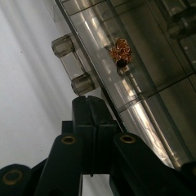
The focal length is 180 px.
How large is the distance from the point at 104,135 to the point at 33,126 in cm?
8.8

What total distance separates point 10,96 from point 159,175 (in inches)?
5.09

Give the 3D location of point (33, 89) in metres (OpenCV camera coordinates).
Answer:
(-0.056, -0.007, 0.147)

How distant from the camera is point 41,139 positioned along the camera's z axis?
0.473 feet

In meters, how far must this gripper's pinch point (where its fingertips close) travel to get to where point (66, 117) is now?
0.04

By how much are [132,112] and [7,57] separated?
12.0 centimetres

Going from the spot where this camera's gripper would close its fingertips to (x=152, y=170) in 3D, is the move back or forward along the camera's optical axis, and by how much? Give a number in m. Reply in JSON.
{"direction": "back", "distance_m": 0.055}

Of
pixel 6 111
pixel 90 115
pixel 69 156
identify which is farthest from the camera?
pixel 6 111

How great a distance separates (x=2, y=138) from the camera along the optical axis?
0.451 feet

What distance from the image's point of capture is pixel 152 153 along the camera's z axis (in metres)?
0.07

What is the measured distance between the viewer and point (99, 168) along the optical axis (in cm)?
8.0

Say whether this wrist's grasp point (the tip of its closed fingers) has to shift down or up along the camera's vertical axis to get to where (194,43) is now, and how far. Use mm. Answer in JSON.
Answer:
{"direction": "up", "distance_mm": 32}

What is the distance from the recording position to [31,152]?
0.14 m

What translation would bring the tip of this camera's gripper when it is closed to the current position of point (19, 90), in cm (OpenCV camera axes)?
(-5.9, -1.2, 3.2)

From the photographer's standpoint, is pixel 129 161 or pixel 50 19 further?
pixel 50 19

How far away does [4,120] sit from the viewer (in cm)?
13.9

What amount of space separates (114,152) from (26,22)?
0.14 meters

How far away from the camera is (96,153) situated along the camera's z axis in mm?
79

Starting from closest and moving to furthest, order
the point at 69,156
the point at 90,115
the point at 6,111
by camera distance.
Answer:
the point at 69,156 → the point at 90,115 → the point at 6,111

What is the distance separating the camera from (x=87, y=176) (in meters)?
0.15

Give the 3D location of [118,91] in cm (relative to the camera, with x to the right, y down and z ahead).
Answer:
(1.7, -0.5, 15.9)

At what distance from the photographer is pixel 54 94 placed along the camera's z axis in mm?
150

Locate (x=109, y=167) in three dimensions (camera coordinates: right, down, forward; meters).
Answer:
(0.005, 0.031, 0.080)

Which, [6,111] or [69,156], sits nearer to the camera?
[69,156]

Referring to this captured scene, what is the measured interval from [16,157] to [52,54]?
0.09m
